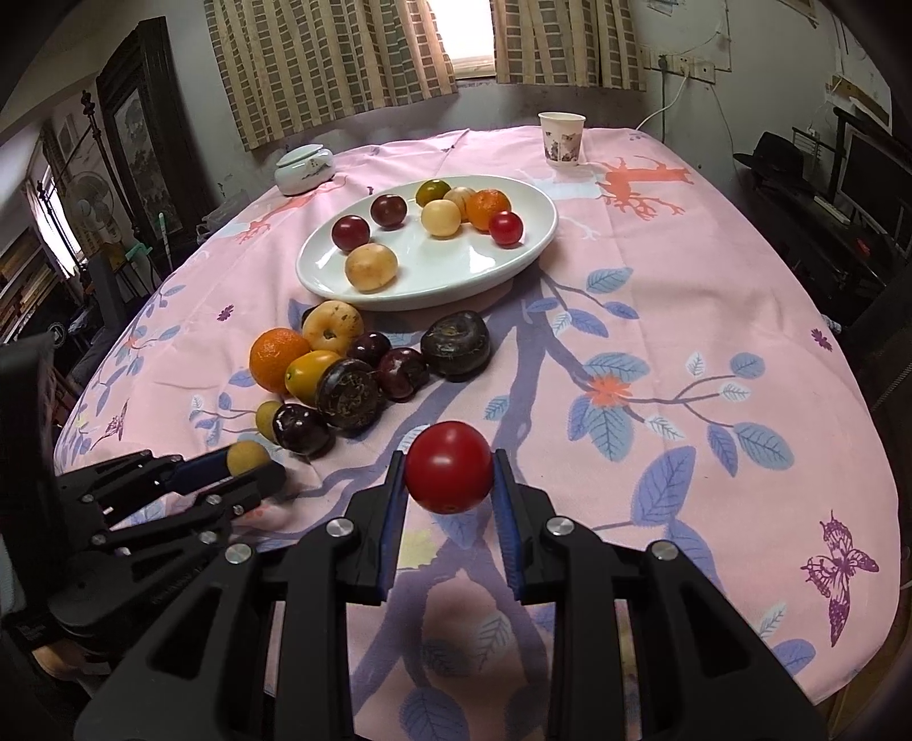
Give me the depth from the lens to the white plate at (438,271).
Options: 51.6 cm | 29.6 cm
29.6 cm
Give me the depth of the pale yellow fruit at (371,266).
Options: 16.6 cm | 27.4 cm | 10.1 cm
27.4 cm
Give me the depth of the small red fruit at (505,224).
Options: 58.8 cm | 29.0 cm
29.0 cm
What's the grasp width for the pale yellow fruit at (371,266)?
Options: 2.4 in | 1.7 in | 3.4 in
1.7 in
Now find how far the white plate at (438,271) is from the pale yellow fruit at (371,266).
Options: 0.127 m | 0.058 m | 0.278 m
0.058 m
